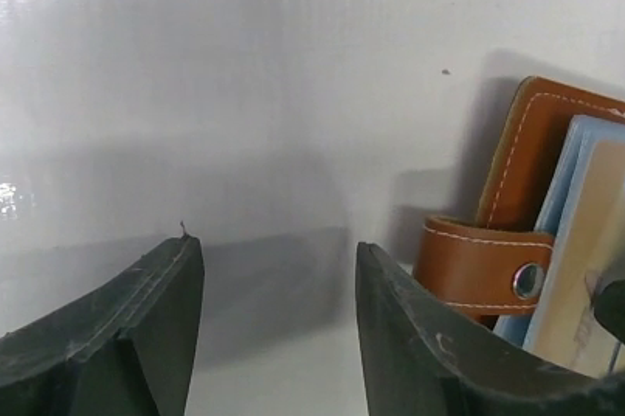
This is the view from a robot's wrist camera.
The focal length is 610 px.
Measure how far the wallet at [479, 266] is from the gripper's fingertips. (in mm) roughly 49 mm
